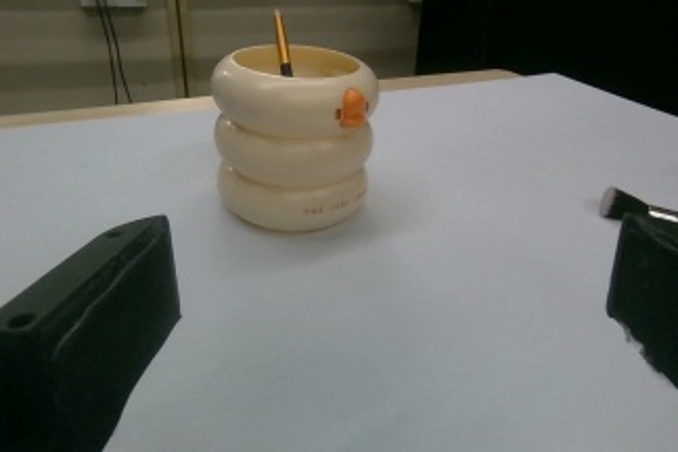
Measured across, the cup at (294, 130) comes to 9.4 cm.
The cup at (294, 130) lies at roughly 25.1 cm from the camera.
